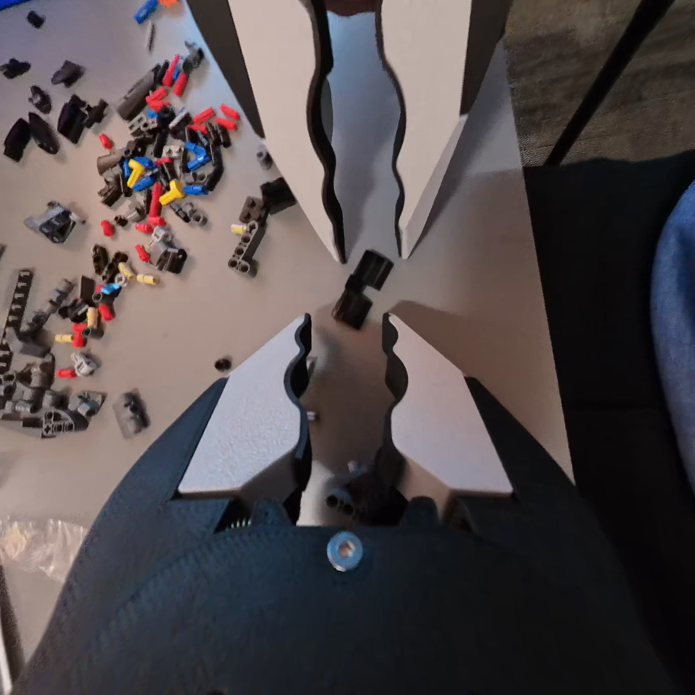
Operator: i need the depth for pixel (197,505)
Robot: about 2.3 in
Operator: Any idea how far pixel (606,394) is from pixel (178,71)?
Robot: about 14.5 in
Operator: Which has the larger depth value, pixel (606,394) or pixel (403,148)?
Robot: pixel (606,394)
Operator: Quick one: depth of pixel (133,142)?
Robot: about 7.9 in
